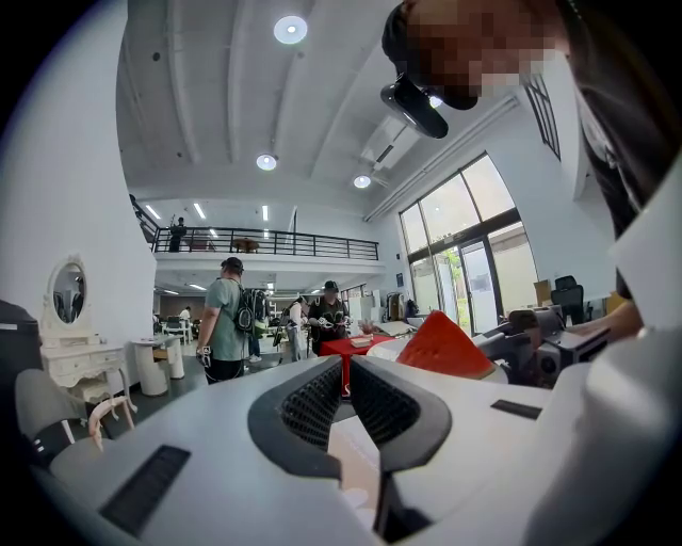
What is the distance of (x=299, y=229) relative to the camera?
559.4 cm

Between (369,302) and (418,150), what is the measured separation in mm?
5573

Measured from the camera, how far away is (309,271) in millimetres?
4935

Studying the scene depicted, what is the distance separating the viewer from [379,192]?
5.845 m

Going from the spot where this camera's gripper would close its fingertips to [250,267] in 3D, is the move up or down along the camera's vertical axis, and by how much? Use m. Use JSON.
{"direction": "up", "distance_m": 0.312}

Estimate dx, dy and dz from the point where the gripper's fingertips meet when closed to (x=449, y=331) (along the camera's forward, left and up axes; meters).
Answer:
(0.024, -0.093, 0.001)

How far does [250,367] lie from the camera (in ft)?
9.199

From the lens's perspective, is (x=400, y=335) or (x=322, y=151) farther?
(x=322, y=151)

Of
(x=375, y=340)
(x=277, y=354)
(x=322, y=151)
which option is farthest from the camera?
(x=322, y=151)

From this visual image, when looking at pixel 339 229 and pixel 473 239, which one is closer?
pixel 473 239

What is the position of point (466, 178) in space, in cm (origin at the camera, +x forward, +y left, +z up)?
(335.2, -332.3, 264.8)

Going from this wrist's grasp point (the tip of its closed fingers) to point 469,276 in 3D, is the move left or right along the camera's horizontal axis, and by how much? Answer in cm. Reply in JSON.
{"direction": "right", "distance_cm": 317.1}

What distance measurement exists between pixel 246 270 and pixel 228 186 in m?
3.320

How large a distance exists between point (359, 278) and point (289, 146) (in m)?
5.638

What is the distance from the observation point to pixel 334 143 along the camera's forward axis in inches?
168.03

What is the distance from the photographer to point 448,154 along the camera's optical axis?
3337mm

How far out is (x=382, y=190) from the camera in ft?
18.736

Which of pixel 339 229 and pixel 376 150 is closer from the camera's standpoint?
pixel 376 150

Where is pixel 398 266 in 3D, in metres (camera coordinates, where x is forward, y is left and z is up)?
(5.397, -1.883, 0.351)

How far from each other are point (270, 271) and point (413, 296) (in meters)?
4.541

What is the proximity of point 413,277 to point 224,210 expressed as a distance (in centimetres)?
764.9

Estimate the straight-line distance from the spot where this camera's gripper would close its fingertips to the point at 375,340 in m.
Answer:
1.773

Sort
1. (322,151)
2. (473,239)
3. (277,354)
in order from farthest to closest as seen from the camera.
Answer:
(322,151) > (277,354) > (473,239)

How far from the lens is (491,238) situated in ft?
9.710

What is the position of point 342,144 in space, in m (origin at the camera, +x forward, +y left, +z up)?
(4.318, 0.025, 4.212)

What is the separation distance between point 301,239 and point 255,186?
2690 mm

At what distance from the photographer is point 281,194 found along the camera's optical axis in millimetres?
5380
